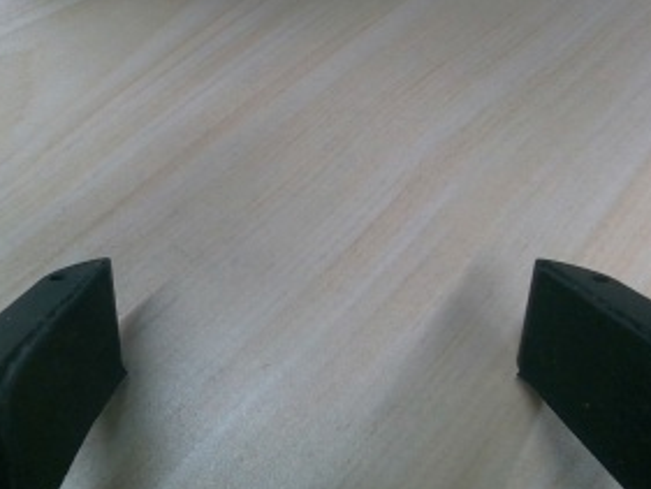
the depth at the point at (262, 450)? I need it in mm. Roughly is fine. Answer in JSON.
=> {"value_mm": 105}
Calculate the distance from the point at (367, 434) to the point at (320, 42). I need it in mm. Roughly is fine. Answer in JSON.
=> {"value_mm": 130}
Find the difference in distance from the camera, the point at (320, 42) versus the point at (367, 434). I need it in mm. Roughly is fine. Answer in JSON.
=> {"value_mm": 68}
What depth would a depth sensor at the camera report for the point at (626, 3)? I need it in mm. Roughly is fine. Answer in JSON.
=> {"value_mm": 205}
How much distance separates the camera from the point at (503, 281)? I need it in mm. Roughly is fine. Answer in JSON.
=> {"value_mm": 134}
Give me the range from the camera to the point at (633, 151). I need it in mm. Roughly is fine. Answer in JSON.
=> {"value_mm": 162}
